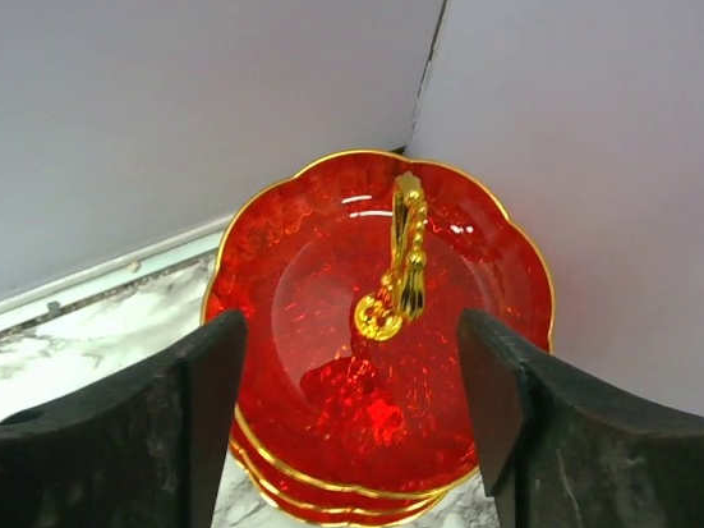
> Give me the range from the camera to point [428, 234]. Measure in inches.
Maybe 9.7 inches.
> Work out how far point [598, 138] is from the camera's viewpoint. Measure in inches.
The camera is 10.5 inches from point [598, 138].
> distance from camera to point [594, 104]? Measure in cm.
Approximately 25.8 centimetres.
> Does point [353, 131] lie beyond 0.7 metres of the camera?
no
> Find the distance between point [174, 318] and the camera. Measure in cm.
I'd say 46.4 centimetres.
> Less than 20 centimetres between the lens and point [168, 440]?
yes
